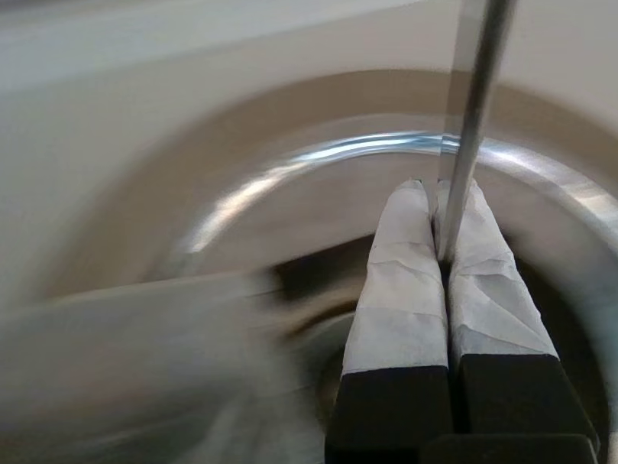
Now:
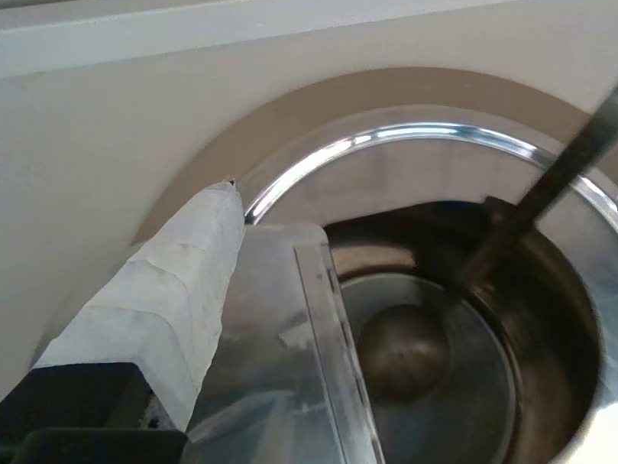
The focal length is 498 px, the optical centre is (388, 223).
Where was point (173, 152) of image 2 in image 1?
[81, 189]
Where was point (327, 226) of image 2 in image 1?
[276, 269]
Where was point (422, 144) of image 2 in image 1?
[383, 156]
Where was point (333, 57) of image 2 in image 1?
[273, 66]
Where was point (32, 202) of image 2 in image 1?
out of view
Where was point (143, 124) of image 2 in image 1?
[44, 159]
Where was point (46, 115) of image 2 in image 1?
out of view
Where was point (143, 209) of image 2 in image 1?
[42, 262]
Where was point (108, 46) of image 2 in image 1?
out of view
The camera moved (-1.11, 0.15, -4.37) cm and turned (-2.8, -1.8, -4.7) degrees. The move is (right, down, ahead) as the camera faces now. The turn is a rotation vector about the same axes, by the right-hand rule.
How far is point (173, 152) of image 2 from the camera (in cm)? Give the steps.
Same point in image 1: (81, 189)
Lens distortion: small
Corrected for the turn = (81, 189) rotated by (2.8, 1.8, 4.7) degrees = (105, 141)
Shift in x = 105 - 173 = -68 px
Pixels from centre = 105 - 388 = -283 px
Depth = (focal length · move right - pixels from centre · move ahead) / shift = (498 · (-1.11) - (-283) · (-4.37)) / (-68) = (-552.78 - 1236.71) / (-68) = -1789.49 / (-68) = 26.3 cm
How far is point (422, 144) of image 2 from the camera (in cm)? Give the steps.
Same point in image 1: (383, 156)
Lens distortion: small
Corrected for the turn = (383, 156) rotated by (2.8, 1.8, 4.7) degrees = (405, 131)
Shift in x = 405 - 422 = -17 px
Pixels from centre = 405 - 388 = 17 px
Depth = (focal length · move right - pixels from centre · move ahead) / shift = (498 · (-1.11) - 17 · (-4.37)) / (-17) = (-552.78 - (-74.29)) / (-17) = -478.49 / (-17) = 28.1 cm
